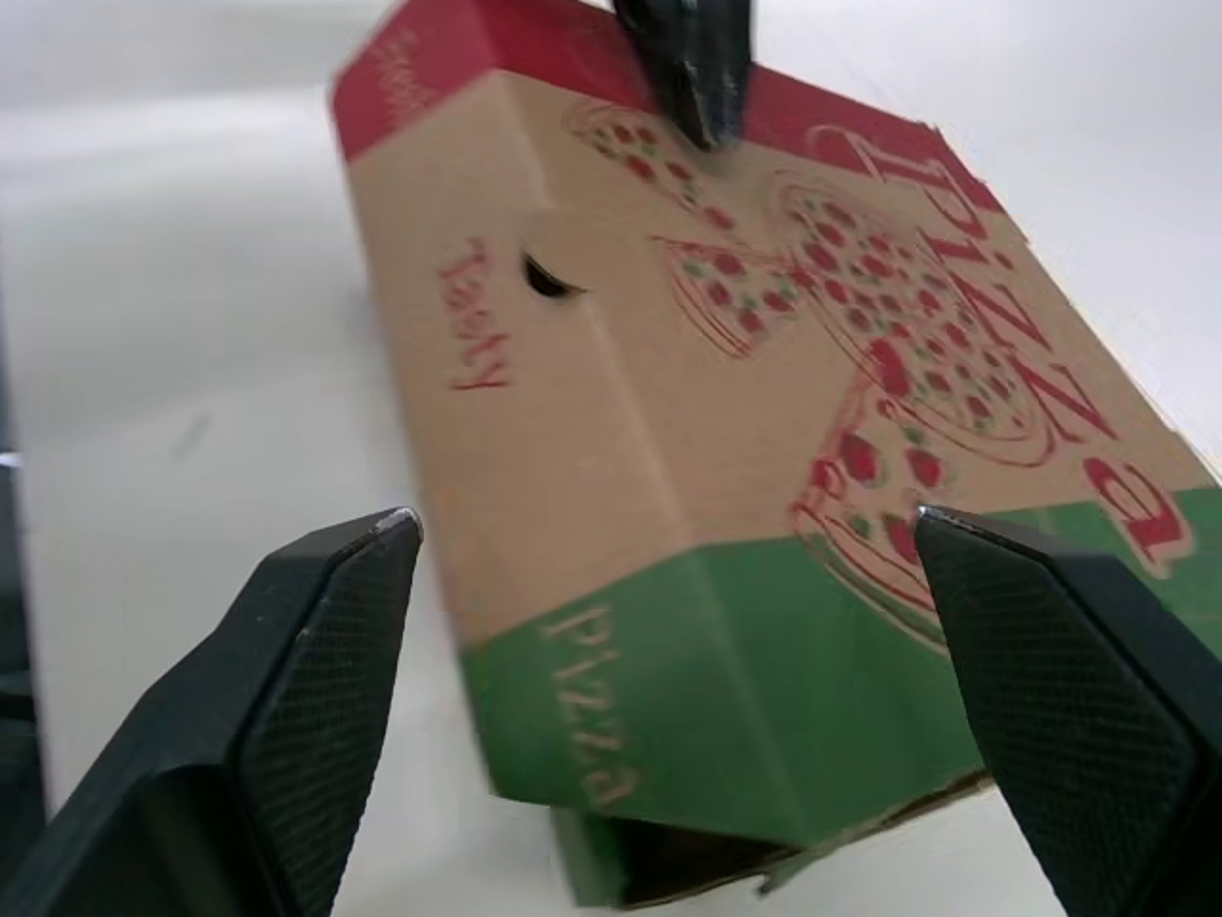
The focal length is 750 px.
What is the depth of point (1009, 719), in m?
0.081
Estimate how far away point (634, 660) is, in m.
0.111
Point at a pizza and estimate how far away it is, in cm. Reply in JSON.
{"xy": [871, 281], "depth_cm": 20.2}
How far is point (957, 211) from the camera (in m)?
0.260
